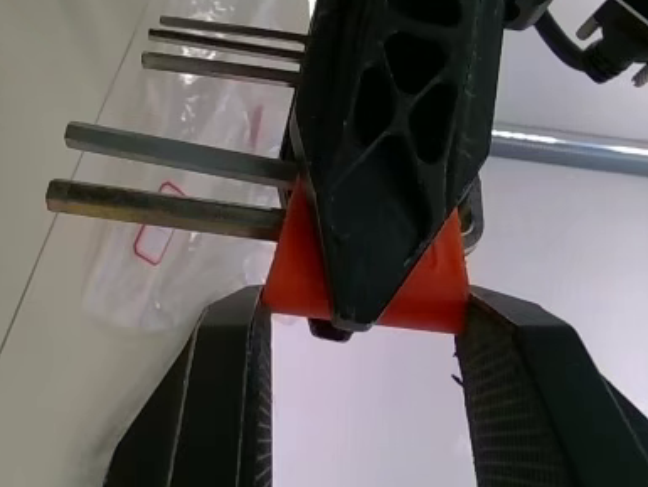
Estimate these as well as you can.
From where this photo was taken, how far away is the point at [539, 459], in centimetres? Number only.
6.9
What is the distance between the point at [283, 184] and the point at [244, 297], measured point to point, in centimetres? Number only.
2.3
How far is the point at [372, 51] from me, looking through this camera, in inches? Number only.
3.5
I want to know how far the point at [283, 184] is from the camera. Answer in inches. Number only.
4.0
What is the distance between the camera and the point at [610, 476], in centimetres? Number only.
6.3
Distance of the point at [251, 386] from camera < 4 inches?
Yes.
